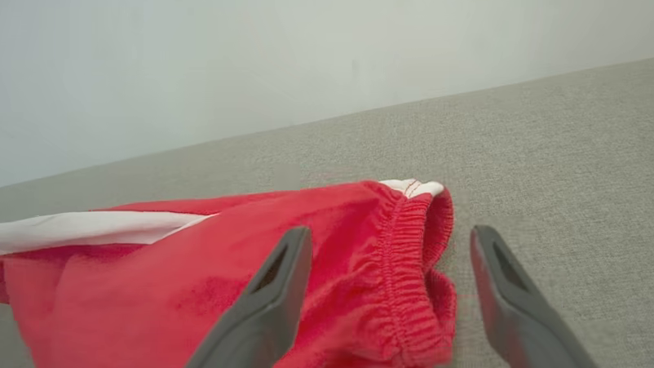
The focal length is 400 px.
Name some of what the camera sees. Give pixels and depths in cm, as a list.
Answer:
- gathered waistband [404, 271]: 15.0 cm

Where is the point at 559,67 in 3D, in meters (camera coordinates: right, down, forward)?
(0.304, -0.155, 0.483)

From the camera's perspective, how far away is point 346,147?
0.342 metres

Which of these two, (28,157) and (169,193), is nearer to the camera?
(169,193)

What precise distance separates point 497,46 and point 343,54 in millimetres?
201

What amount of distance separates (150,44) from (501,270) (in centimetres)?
59.5

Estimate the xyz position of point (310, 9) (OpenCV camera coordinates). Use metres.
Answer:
(-0.020, -0.216, 0.509)

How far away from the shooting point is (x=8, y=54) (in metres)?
0.623

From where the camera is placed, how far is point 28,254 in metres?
0.269

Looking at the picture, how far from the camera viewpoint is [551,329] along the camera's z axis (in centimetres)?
6.6

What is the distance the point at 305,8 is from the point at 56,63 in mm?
363

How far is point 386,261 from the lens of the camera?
155mm

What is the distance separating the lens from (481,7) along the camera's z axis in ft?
1.528

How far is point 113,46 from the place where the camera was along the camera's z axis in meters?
0.585

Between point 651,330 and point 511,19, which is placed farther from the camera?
point 511,19

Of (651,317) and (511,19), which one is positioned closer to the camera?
(651,317)

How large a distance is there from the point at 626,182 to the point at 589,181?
2.1 cm

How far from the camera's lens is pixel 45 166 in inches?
28.80
